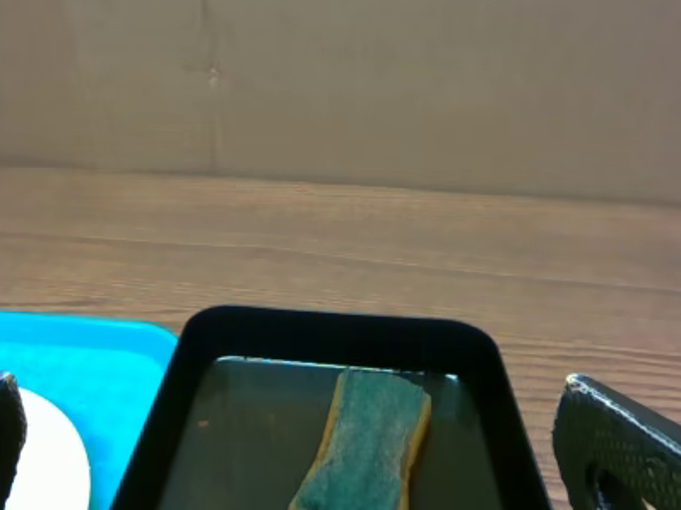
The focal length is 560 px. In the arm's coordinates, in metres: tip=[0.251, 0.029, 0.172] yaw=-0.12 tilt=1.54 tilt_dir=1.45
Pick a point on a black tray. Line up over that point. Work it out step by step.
Black tray: pixel (341, 320)
Spot straight below the gripper: below the image
Gap right in the image ≈ 0.035 m
Gap up in the image ≈ 0.209 m
Image right, in the arm's axes = (cos(yaw), sin(yaw)) = (cos(-0.12), sin(-0.12)) = (0.993, -0.120)
Image up, in the arm's axes = (-sin(yaw), cos(yaw)) = (0.120, 0.993)
Move = gap right · image right + gap up · image up = 0.035 · (0.993, -0.120) + 0.209 · (0.120, 0.993) = (0.060, 0.203) m
Target = tip + move = (0.251, 0.029) + (0.060, 0.203) = (0.311, 0.232) m
Distance to move = √(0.060² + 0.203²) = 0.212 m
Lined up before moving (within 0.02 m)? 0.212 ≥ 0.02, so no
